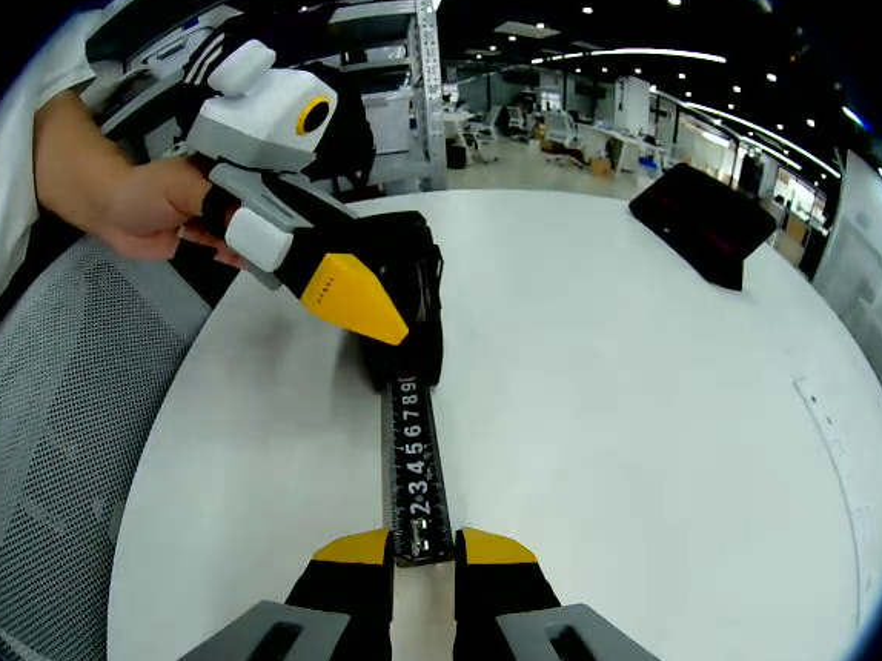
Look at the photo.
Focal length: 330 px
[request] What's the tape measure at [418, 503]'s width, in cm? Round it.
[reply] 2 cm
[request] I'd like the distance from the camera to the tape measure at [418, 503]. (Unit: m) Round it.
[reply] 0.12 m
